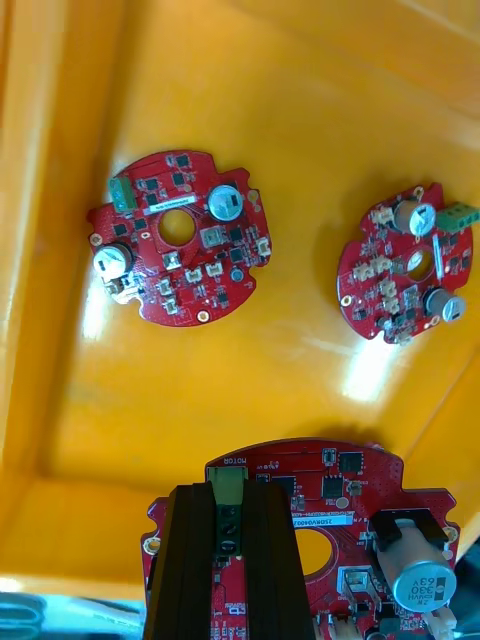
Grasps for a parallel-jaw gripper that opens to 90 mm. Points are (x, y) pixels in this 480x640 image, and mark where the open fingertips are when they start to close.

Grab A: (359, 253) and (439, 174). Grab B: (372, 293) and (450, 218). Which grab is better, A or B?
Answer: A

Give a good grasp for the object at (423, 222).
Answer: [[400, 248], [411, 185]]

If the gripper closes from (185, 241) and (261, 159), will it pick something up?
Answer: Yes

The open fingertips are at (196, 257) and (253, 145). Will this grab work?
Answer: Yes

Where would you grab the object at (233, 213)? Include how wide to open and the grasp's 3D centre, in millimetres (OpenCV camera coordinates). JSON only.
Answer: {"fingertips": [[218, 241], [229, 164]], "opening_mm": 38, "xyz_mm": [-3, -53, 197]}

